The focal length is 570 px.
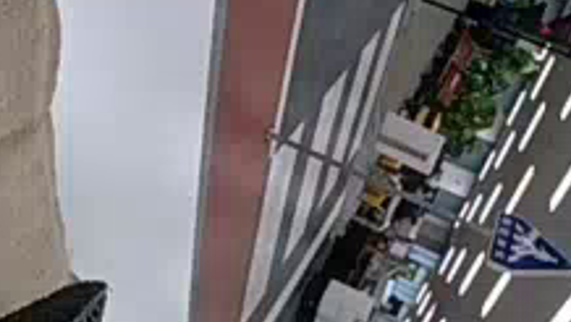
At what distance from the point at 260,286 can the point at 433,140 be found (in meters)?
3.539

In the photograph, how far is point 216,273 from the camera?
4117 millimetres

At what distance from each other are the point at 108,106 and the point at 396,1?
5.835 m

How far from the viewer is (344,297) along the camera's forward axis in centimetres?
862.0

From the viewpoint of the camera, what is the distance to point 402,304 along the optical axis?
11.681 m

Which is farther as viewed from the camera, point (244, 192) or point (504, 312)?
point (504, 312)

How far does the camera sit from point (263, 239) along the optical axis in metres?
4.874

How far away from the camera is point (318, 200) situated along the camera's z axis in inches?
251.37

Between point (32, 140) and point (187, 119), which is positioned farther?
point (187, 119)

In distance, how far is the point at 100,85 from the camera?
16.73 inches

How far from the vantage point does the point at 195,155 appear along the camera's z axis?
638 mm

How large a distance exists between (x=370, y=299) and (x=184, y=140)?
8.340 meters

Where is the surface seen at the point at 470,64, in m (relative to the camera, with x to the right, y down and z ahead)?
(4.150, -2.175, 12.324)

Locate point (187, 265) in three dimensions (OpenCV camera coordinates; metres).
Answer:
(-0.127, 0.137, 0.767)

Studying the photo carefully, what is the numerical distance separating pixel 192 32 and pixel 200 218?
2938mm

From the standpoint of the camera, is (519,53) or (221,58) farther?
(519,53)

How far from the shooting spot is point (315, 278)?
8930 millimetres
